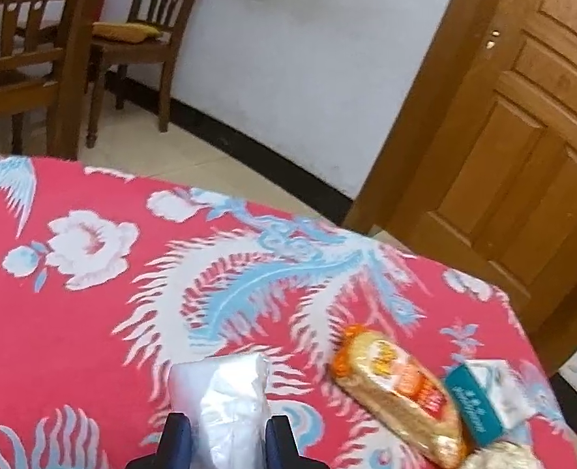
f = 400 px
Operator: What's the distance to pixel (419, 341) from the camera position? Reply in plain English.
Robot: Roughly 10.7 inches.
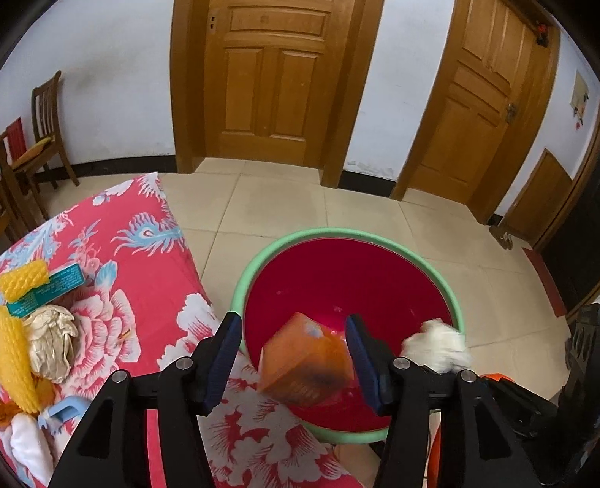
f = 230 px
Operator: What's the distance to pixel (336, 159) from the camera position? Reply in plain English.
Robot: Roughly 49.0 inches.
